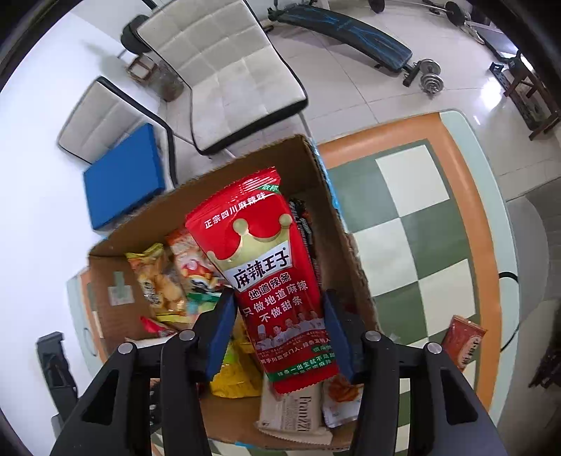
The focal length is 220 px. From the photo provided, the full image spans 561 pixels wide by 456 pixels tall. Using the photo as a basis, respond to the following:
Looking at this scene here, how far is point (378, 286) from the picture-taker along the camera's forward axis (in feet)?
0.767

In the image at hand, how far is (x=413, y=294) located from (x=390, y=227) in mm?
88

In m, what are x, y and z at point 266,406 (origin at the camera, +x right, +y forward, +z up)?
(-0.013, 0.173, -0.173)

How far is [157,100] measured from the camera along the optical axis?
137.6 cm

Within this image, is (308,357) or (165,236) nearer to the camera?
(308,357)

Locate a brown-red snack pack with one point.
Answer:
(464, 342)

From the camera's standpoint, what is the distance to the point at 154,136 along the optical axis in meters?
0.728

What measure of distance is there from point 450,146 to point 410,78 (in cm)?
123.5

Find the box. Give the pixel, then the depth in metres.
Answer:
[353, 267], 0.134 metres

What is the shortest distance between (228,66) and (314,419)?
1165mm

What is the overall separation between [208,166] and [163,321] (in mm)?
950

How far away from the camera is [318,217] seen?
23.5 centimetres

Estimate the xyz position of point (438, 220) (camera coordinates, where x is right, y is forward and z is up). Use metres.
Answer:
(0.197, 0.214, 0.022)

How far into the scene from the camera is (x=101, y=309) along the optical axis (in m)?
0.238

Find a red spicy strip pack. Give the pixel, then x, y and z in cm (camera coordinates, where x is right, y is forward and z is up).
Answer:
[270, 277], at (-0.4, 10.7, -2.0)

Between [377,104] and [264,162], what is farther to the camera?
[377,104]

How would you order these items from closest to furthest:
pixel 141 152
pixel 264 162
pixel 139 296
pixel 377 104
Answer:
pixel 264 162, pixel 139 296, pixel 141 152, pixel 377 104

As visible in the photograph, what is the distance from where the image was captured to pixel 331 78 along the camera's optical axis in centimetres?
106.1

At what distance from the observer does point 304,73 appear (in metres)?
1.122

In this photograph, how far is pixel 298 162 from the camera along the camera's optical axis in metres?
0.182
